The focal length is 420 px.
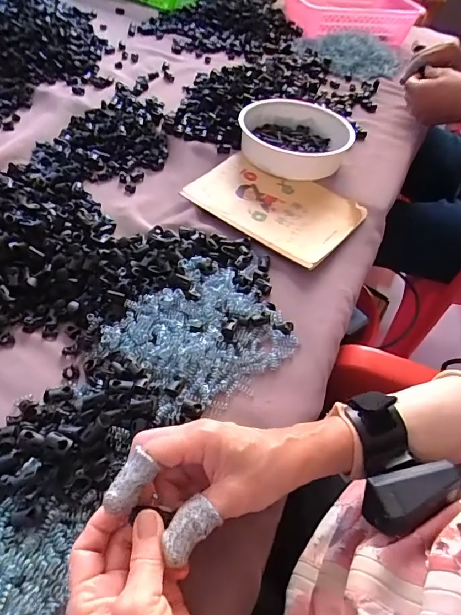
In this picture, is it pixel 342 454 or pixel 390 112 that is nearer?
pixel 342 454

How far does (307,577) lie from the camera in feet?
1.118

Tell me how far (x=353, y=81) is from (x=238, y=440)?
0.833 m

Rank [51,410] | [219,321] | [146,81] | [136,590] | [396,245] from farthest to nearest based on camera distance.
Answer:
[396,245] > [146,81] > [219,321] > [51,410] > [136,590]

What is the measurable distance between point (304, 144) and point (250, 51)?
383mm

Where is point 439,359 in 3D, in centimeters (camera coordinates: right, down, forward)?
(57.3, 14.3, 113.9)

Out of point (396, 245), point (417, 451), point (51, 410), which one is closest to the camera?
point (417, 451)

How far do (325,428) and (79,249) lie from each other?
303 mm

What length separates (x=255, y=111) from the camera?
0.634 meters

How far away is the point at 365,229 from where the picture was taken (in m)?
0.540

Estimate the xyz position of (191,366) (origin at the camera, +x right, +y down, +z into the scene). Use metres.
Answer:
(-0.036, 0.054, 0.381)

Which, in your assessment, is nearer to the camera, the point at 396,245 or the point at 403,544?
the point at 403,544

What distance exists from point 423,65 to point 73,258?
69.8cm

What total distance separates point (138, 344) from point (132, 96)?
482mm

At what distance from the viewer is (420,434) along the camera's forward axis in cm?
31.1

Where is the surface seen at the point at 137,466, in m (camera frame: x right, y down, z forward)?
(-0.060, 0.103, 0.269)

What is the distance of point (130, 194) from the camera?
1.816 ft

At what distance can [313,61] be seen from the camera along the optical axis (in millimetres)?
858

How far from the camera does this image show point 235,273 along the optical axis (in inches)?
18.03

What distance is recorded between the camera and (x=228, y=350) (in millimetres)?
399

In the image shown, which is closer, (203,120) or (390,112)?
(203,120)

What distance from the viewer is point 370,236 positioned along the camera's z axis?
1.762ft

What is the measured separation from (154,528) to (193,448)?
52 mm
